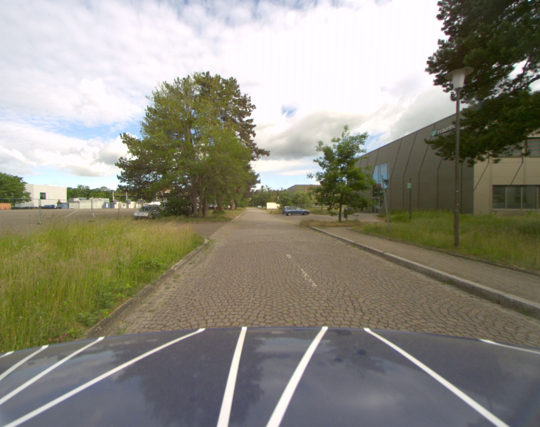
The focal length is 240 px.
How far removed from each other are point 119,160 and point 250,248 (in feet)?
79.0

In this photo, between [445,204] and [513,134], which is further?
[445,204]

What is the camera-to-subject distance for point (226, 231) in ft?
51.1

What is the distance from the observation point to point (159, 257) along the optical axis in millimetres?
6099

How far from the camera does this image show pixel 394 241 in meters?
10.7

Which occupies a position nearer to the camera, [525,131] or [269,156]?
[525,131]

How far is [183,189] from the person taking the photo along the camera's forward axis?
26.3 m

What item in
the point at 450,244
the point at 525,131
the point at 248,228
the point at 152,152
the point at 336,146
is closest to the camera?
the point at 450,244

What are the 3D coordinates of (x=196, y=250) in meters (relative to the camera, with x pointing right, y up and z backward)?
(-2.76, -1.35, -8.58)

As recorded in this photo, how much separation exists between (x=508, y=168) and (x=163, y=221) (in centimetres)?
3056

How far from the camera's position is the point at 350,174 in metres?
17.8

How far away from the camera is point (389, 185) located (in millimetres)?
35010

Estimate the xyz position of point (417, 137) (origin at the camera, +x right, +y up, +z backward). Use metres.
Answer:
(16.80, 8.87, -29.55)

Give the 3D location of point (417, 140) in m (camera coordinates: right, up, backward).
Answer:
(16.79, 8.45, -29.53)

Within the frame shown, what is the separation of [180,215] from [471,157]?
73.1 feet

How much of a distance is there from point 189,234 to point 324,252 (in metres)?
5.16

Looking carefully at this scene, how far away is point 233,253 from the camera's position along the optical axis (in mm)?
8521

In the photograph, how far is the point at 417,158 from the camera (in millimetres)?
29492

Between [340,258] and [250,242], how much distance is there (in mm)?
4082

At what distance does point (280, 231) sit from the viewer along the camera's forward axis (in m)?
15.4

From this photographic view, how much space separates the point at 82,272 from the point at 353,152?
18.4m

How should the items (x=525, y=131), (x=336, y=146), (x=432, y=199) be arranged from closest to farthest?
1. (x=525, y=131)
2. (x=336, y=146)
3. (x=432, y=199)

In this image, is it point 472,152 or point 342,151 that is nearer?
point 472,152
